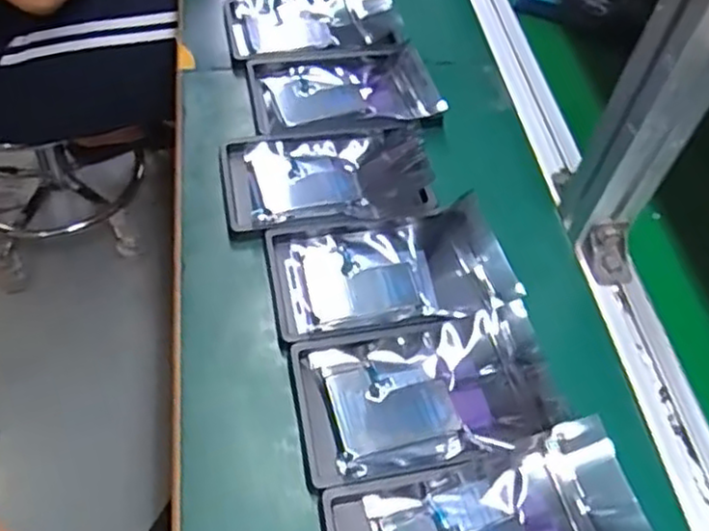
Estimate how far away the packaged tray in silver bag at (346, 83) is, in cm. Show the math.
Edge pixels: (251, 106), (433, 81)
Physical size ≈ 16.3 cm
Apparent size = sqrt((433 - 251)^2 + (106 - 81)^2) = 184 px
Focal length ≈ 710 px
Depth = focal length * physical size / apparent size = 710 * 16.3 / 184 = 62.9 cm
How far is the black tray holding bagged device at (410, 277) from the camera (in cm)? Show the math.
Edge pixels: (272, 294), (501, 247)
Physical size ≈ 16.7 cm
Apparent size = sqrt((501 - 272)^2 + (294 - 247)^2) = 234 px
Depth = focal length * physical size / apparent size = 710 * 16.7 / 234 = 50.7 cm
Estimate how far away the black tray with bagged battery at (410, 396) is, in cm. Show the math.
Edge pixels: (298, 421), (545, 368)
Physical size ≈ 15.9 cm
Apparent size = sqrt((545 - 298)^2 + (421 - 368)^2) = 253 px
Depth = focal length * physical size / apparent size = 710 * 15.9 / 253 = 44.6 cm
